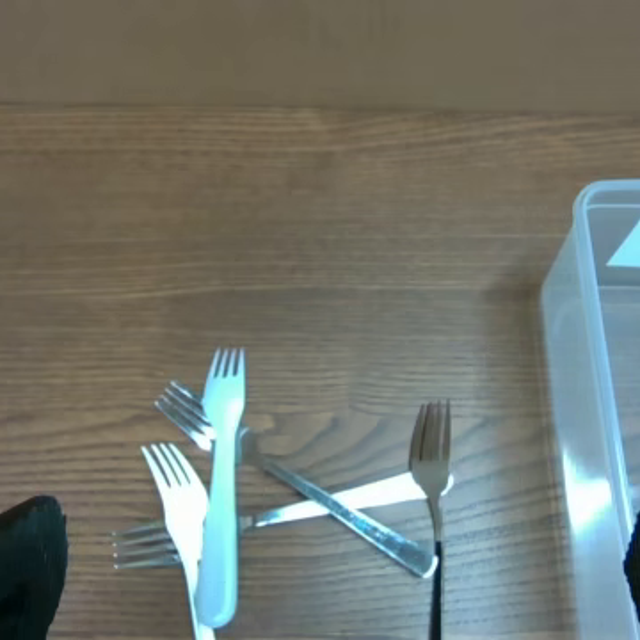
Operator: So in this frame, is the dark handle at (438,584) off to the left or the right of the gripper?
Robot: right
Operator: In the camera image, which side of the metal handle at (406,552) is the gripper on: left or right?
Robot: left
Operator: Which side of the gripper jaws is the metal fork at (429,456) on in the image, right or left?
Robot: right
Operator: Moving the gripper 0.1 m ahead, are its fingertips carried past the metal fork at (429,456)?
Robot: nope
